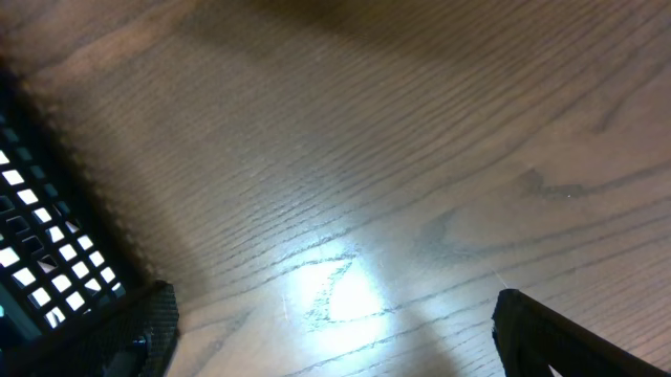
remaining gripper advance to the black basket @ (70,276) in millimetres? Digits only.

74

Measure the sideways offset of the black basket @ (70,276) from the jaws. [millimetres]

left: 143

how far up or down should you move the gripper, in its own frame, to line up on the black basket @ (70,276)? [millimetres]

down: 50

